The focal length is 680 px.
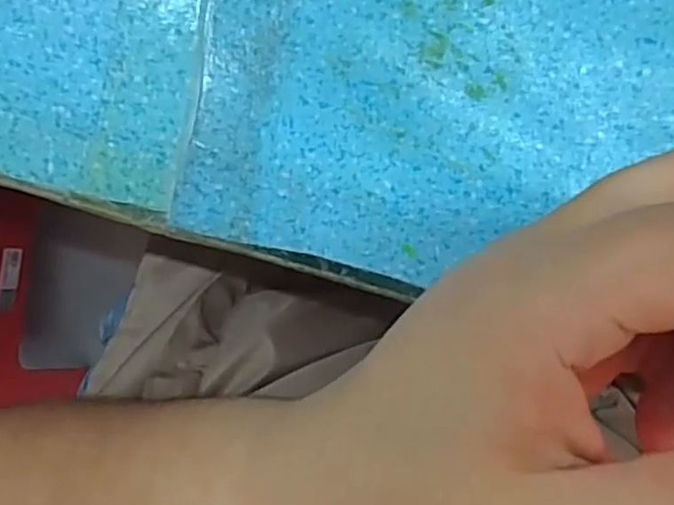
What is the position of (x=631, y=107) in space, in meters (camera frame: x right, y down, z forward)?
(0.092, -0.046, 0.206)

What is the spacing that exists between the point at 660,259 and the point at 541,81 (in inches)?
4.42

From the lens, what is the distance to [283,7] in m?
0.221

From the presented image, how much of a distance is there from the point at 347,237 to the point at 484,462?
113 mm

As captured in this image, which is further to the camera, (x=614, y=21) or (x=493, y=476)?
(x=614, y=21)

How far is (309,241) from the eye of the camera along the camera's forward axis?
226 mm

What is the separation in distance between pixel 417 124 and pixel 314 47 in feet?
0.142

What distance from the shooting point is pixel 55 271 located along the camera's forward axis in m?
1.005

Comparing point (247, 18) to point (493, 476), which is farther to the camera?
point (247, 18)

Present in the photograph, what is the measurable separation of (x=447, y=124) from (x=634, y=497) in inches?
4.97

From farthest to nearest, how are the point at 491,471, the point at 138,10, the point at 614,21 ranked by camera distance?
the point at 138,10 > the point at 614,21 > the point at 491,471

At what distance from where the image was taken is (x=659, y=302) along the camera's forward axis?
4.50 inches

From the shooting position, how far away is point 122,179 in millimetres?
236

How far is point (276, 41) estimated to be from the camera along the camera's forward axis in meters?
0.223

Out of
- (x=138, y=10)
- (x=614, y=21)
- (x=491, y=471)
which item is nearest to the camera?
(x=491, y=471)

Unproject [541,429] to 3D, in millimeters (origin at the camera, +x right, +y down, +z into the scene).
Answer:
(36, 30, 124)

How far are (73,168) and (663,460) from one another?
0.200 m

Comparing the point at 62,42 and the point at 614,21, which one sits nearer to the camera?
the point at 614,21

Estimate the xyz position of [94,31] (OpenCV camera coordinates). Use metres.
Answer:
(-0.086, -0.079, 0.233)

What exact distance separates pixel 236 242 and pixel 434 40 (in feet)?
0.310

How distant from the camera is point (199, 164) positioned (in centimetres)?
23.0

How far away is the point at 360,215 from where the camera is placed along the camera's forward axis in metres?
0.224

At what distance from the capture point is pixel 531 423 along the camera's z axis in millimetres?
124
